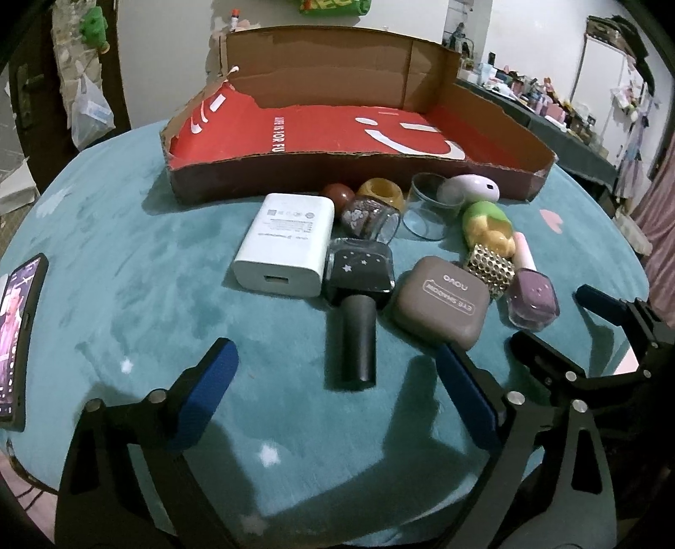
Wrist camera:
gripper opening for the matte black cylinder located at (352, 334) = 14 millimeters
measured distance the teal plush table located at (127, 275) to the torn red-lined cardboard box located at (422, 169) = 223 millimeters
